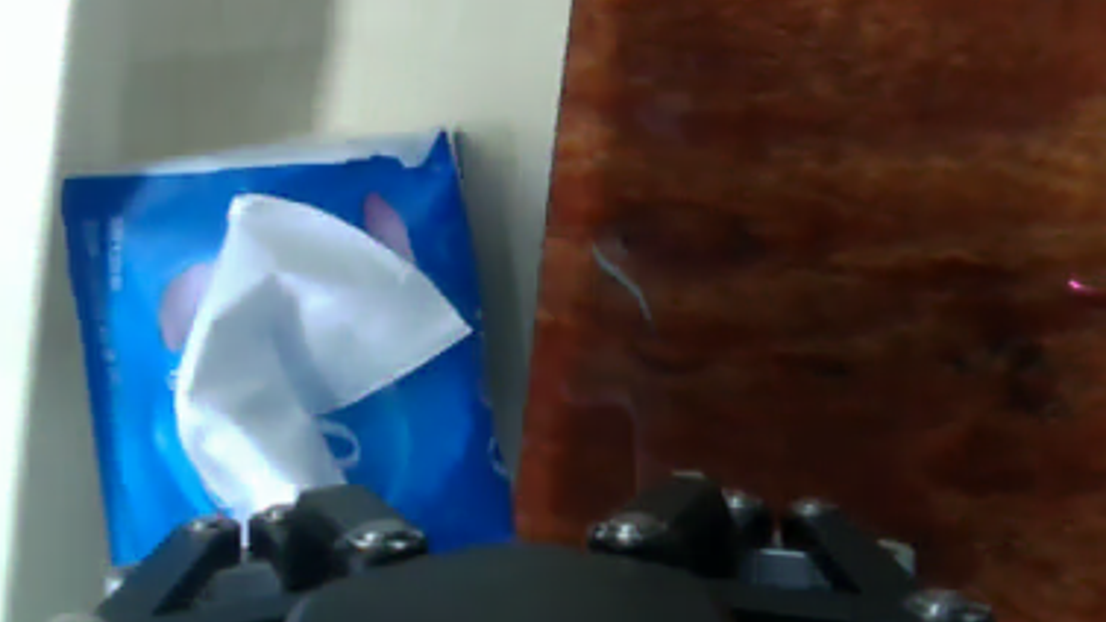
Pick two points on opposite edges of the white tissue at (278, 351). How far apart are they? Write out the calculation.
True size: about 6.1 cm
Endpoints: (188, 457), (373, 241)
Size in the image = sqrt((373 - 188)^2 + (457 - 241)^2) = 284 px
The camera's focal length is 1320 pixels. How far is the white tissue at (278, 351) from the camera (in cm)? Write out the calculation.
Distance = focal length * true size / size in the image = 1320 * 6.1 / 284 = 28.4 cm
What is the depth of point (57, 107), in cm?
36.3
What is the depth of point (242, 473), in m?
0.289
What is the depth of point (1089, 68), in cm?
59.2
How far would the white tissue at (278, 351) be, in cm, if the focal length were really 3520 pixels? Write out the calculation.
Distance = focal length * true size / size in the image = 3520 * 6.1 / 284 = 75.6 cm
